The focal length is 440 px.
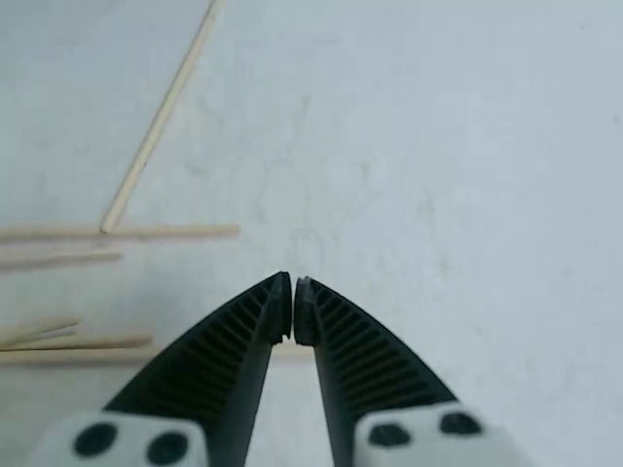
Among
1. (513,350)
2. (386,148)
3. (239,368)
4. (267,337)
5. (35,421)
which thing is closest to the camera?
(239,368)

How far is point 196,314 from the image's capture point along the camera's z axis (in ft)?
0.681

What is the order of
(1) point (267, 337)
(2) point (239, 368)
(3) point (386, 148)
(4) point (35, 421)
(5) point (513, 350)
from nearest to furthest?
(2) point (239, 368)
(1) point (267, 337)
(4) point (35, 421)
(5) point (513, 350)
(3) point (386, 148)

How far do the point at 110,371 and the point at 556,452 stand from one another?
0.660ft

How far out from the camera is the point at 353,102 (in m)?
0.268

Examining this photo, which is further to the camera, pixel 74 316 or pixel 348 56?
pixel 348 56

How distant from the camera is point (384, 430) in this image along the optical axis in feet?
0.252

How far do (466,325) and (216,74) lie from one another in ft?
0.666

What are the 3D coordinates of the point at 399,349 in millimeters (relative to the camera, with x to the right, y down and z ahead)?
(18, 27, 102)

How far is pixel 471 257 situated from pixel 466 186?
43 mm

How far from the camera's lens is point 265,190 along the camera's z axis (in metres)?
0.238

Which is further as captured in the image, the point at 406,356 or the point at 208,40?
the point at 208,40

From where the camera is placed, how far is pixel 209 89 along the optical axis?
263 mm

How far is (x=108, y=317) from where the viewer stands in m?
0.204

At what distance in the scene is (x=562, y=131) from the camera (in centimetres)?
27.1

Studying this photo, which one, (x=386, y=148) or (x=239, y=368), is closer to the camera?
(x=239, y=368)

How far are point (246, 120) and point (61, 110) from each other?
103 mm

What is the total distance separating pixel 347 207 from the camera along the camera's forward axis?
9.36 inches

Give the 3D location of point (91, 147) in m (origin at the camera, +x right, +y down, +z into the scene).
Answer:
(-0.125, -0.047, 0.240)

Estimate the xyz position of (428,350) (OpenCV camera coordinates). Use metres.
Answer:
(0.051, 0.056, 0.210)

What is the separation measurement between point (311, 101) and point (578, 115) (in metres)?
0.169

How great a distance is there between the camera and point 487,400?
0.666ft

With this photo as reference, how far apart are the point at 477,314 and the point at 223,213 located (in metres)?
0.139
